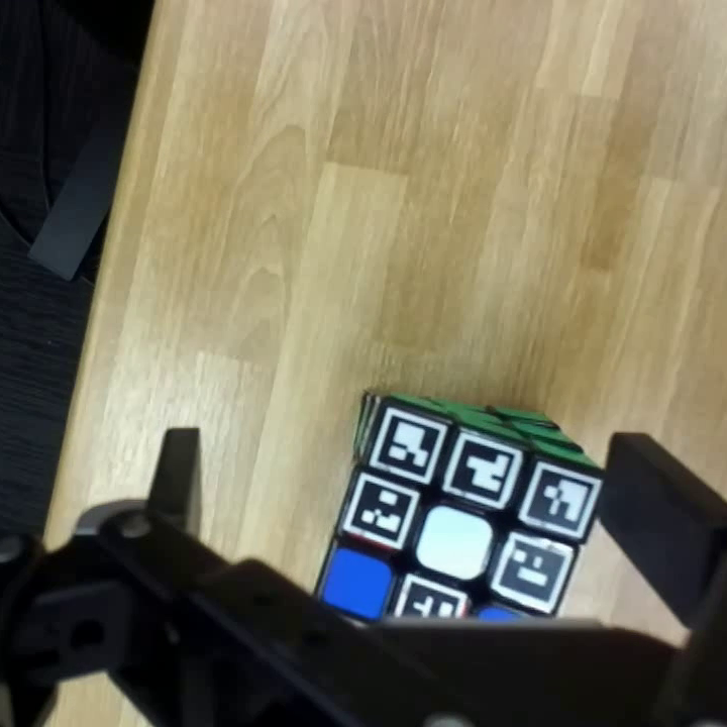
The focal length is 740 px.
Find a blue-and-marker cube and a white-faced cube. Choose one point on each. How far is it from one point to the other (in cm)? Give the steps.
Blue-and-marker cube: pixel (469, 508), depth ~ 15.2 cm
White-faced cube: pixel (384, 501), depth ~ 15.5 cm
Difference across the image ~ 1.7 cm
Depth difference = 15.5 - 15.2 = 0.3 cm
Total distance = sqrt(difference across the image**2 + depth difference**2) = sqrt(1.7**2 + 0.3**2) = 1.7 cm
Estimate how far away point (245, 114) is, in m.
0.224
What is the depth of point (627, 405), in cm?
21.5
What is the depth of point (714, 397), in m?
0.211
